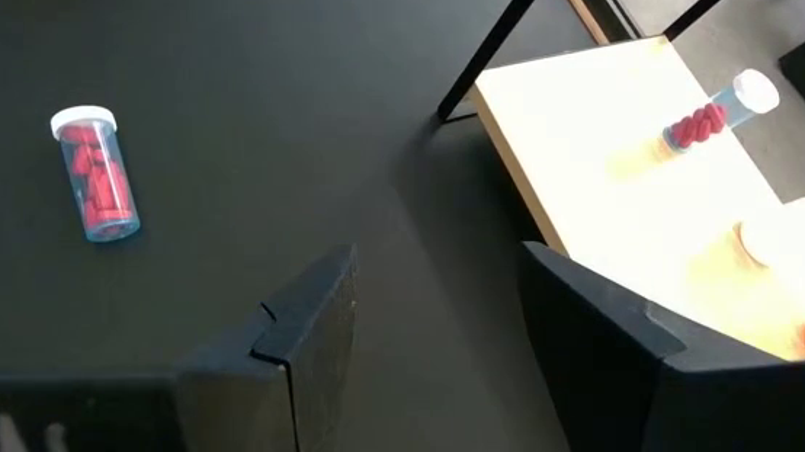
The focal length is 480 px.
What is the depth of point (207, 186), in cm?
25.3
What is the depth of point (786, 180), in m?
1.763
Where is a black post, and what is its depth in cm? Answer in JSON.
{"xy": [496, 35], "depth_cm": 25.3}
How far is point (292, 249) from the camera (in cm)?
25.4
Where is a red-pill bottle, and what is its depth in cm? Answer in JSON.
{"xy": [82, 124], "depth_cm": 22.3}
